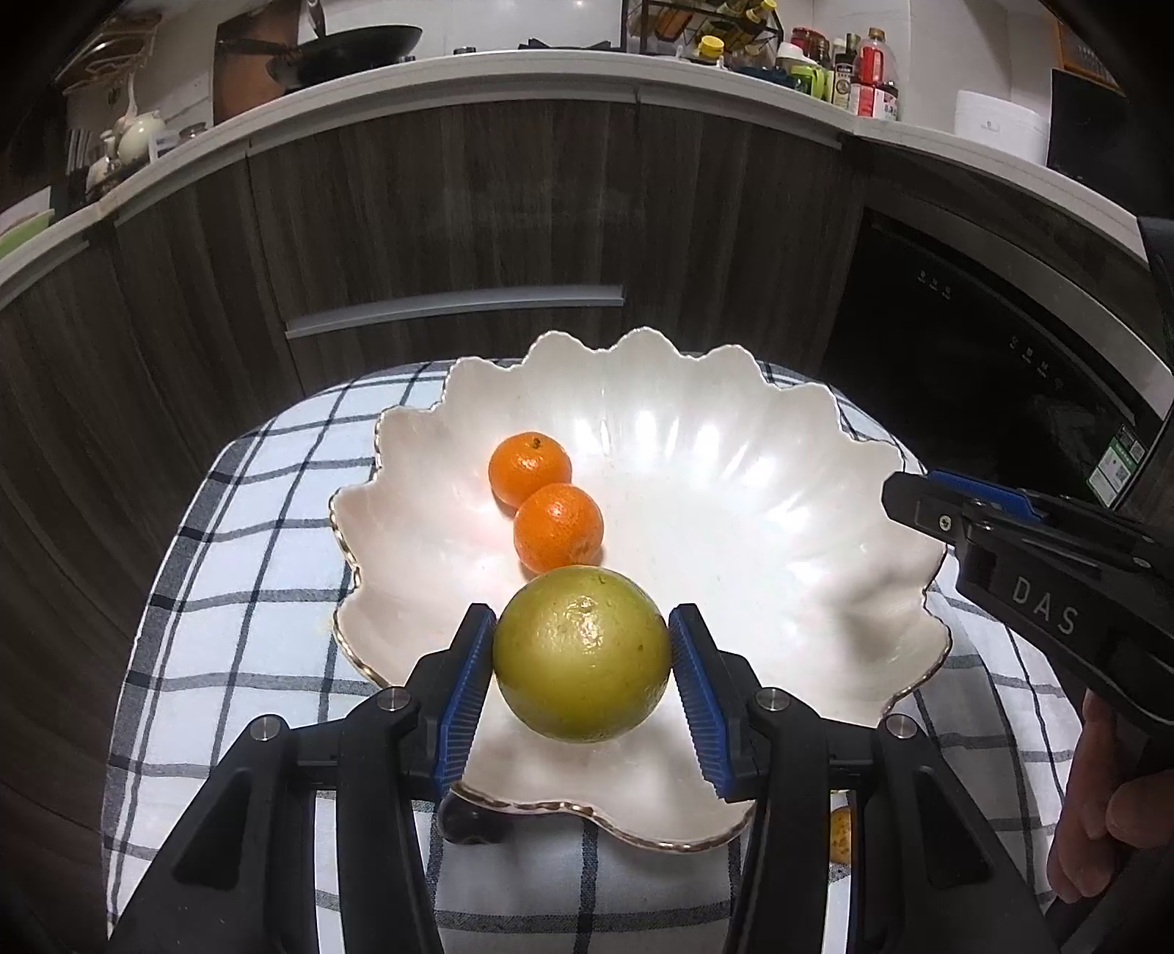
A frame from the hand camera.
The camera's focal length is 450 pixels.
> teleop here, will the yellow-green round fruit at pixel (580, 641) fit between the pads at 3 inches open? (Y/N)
Y
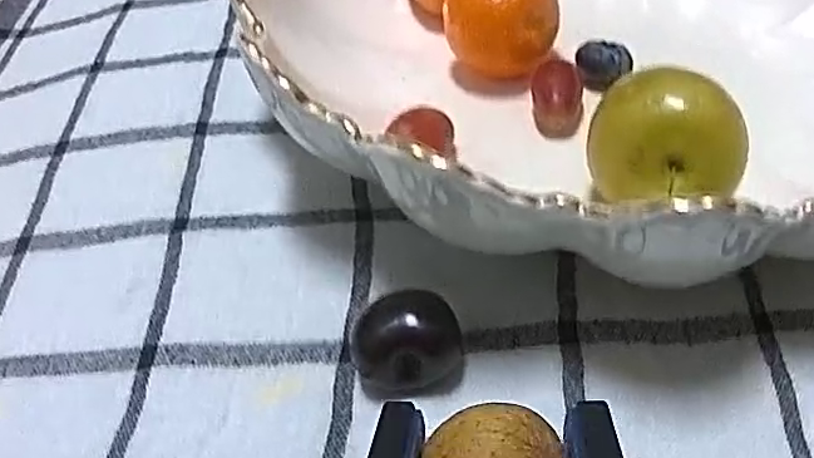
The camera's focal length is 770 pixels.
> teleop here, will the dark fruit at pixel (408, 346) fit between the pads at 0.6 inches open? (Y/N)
N
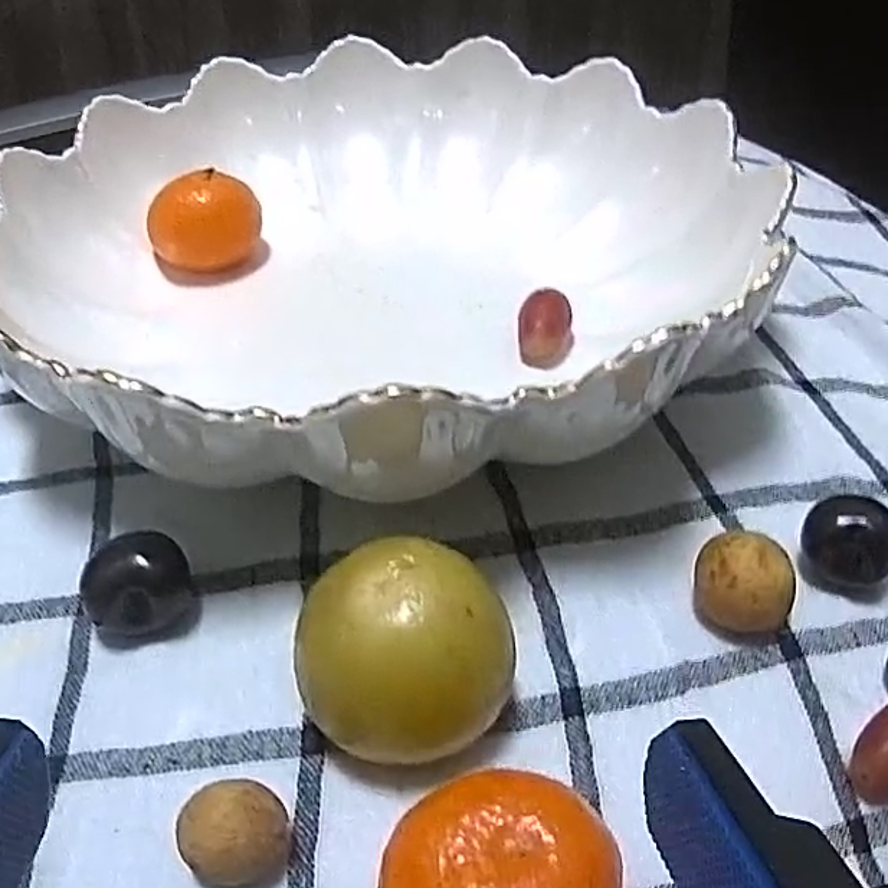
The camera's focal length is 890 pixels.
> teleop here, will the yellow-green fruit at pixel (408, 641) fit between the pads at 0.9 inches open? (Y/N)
N
